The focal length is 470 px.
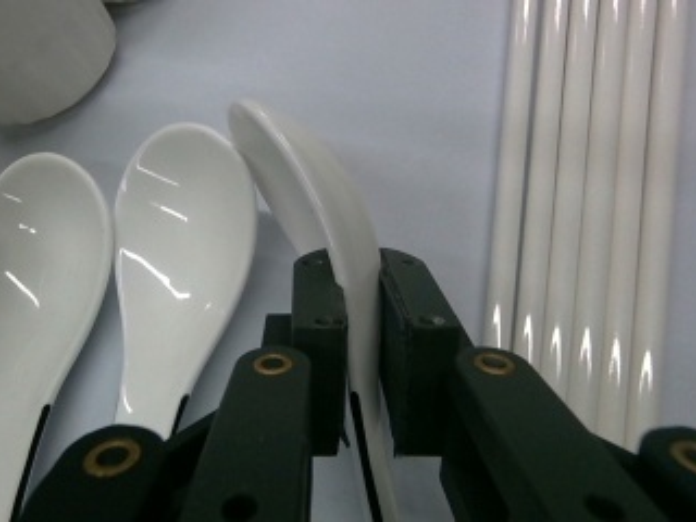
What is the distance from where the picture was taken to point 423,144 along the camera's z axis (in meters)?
0.14

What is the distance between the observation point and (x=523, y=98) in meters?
0.14

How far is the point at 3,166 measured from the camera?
16.0cm

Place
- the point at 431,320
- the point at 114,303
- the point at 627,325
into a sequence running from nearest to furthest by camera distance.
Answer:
the point at 431,320
the point at 627,325
the point at 114,303

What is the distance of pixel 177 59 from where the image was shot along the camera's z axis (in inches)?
6.66

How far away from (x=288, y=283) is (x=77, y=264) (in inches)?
2.44

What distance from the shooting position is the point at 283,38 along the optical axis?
0.17 meters

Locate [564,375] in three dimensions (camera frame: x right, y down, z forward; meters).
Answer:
(0.047, 0.025, 0.107)

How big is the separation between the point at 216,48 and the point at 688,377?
0.558 feet

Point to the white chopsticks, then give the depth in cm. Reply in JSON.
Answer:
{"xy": [579, 172], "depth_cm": 12.5}

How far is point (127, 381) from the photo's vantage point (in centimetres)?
11.5

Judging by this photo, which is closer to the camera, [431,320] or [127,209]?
[431,320]

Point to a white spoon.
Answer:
(318, 205)

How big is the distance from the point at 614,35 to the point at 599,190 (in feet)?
0.17

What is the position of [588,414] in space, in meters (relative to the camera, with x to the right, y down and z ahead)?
(0.051, 0.033, 0.104)

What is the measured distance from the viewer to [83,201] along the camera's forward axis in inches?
4.94

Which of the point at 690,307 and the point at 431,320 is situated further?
the point at 690,307

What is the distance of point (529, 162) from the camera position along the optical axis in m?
0.13

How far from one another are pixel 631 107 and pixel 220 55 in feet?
0.43
